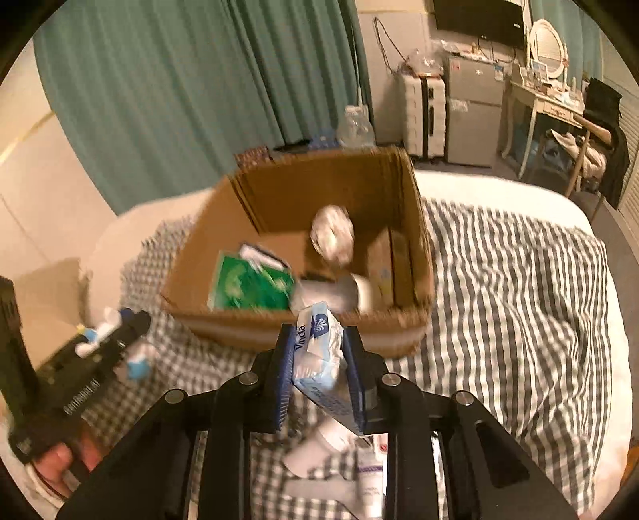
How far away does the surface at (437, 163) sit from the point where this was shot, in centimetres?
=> 150.6 centimetres.
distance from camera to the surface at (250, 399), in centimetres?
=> 7.0 centimetres.
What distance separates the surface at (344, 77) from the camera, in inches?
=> 58.6 inches.
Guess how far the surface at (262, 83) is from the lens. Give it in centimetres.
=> 157.2 centimetres.
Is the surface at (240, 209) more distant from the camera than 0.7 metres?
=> No.
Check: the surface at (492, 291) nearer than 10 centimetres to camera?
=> No.
